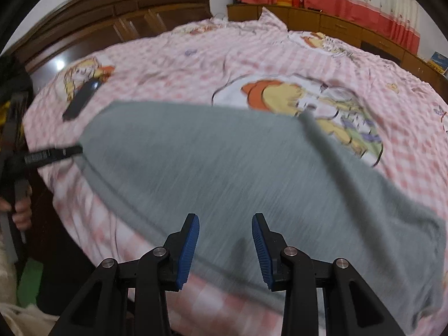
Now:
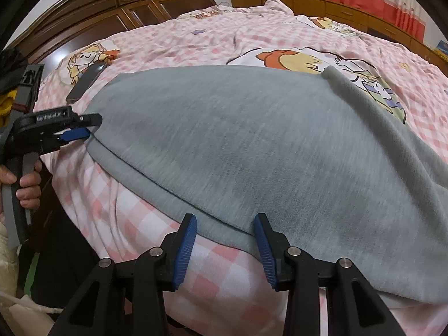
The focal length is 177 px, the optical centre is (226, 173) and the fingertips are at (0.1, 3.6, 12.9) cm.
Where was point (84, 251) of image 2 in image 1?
[86, 267]
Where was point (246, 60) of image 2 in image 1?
[231, 95]
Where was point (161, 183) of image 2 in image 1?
[151, 220]
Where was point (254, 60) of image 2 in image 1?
[238, 95]
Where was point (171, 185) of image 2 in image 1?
[159, 223]
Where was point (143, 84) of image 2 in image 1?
[134, 120]
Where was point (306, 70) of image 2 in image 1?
[285, 109]
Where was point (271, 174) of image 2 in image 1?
[237, 221]
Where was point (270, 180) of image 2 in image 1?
[235, 226]
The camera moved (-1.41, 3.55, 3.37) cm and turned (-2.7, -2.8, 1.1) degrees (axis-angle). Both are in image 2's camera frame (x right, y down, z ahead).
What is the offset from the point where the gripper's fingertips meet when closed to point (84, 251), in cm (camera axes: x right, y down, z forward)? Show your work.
Same point in image 1: (86, 267)
Lens distortion: too large to triangulate
Estimated depth ≈ 15.2 cm
Right of the camera ≈ -18.0 cm
Down from the camera ≈ 9.9 cm
From the fingertips = (right, down, depth) - fingertips = (-18.0, 9.9, 15.2) - (0.1, 3.6, 12.9) = (-18.1, 6.3, 2.3) cm
Is that point where the fingertips would close? no
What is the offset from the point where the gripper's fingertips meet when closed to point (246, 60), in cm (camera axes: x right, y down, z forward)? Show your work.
Same point in image 1: (231, 95)
Lens distortion: too large to triangulate
Estimated depth ≈ 25.6 cm
Right of the camera ≈ 3.4 cm
Down from the camera ≈ -19.1 cm
From the fingertips = (right, down, depth) - fingertips = (3.4, -19.1, 25.6) - (0.1, 3.6, 12.9) = (3.3, -22.7, 12.7) cm
Is that point where the fingertips would close? no
